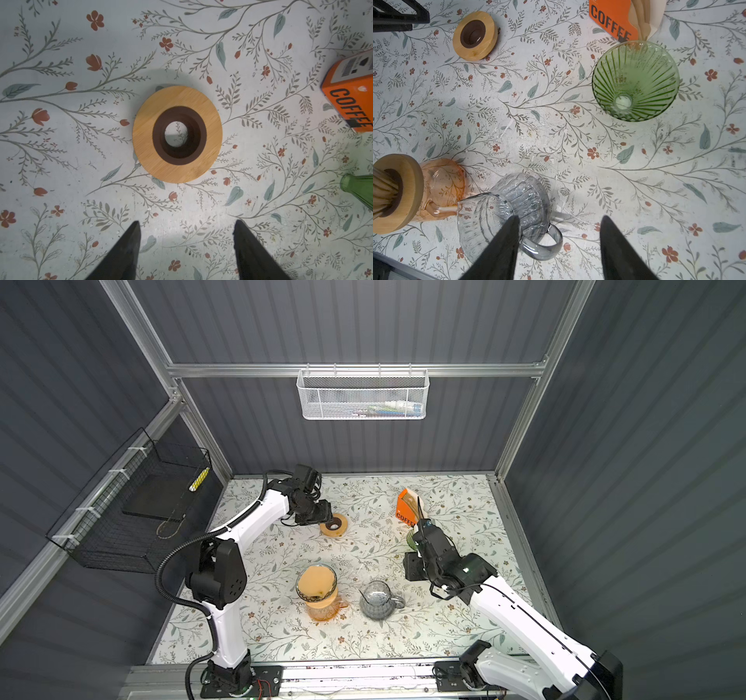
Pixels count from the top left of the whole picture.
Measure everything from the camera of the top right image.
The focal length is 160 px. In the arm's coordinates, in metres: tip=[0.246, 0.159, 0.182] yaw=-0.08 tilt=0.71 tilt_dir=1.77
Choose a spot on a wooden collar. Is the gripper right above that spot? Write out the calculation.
Wooden collar: pixel (405, 194)
Going straight down, the gripper lands at: (583, 189)
Error right in the image ≈ -0.230 m
Error up in the image ≈ 0.002 m
Image right, in the arm's axes = (cos(yaw), sin(yaw)) = (cos(-0.08), sin(-0.08)) = (0.997, -0.080)
Image up, in the arm's axes = (-sin(yaw), cos(yaw)) = (0.080, 0.997)
Move = error right × image right + error up × image up = -0.230 × (0.997, -0.080) + 0.002 × (0.080, 0.997) = (-0.229, 0.020) m
Goal = tip + move = (0.246, 0.159) + (-0.229, 0.020) = (0.017, 0.179) m
Distance to move = √((-0.229)² + 0.020²) = 0.230 m
Lined up (within 0.02 m)? 0.230 ≥ 0.02, so no
